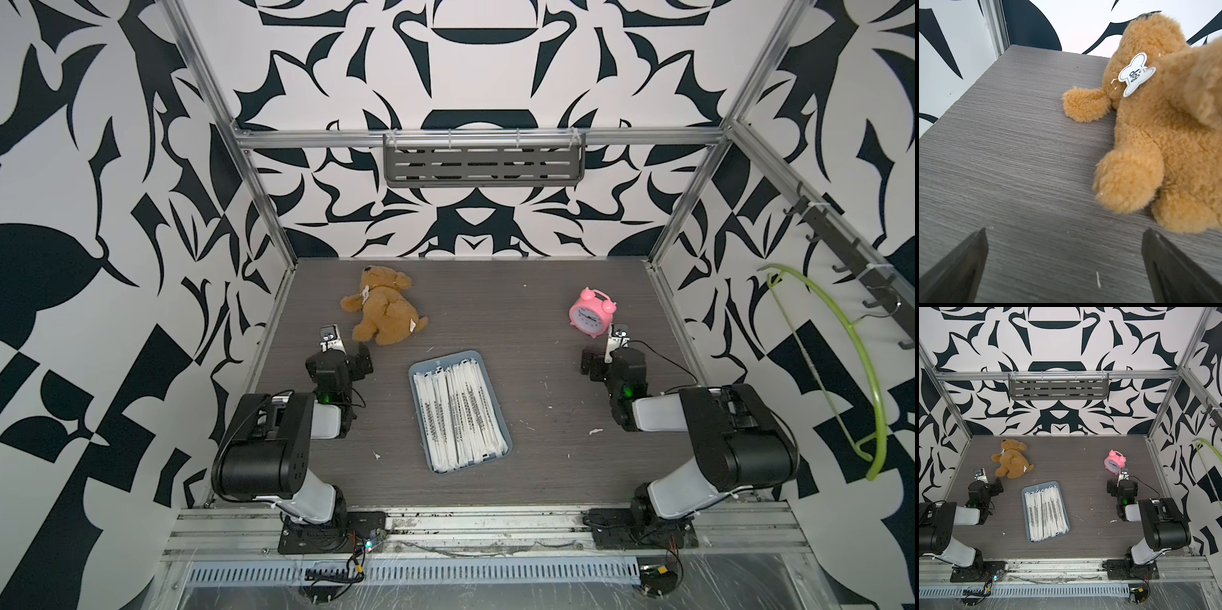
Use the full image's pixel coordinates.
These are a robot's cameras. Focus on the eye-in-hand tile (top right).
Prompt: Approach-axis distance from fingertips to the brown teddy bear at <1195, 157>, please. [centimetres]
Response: 5.0 cm

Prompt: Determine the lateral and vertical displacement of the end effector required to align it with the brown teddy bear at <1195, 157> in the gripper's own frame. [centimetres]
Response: Right by 10.4 cm; up by 2.2 cm

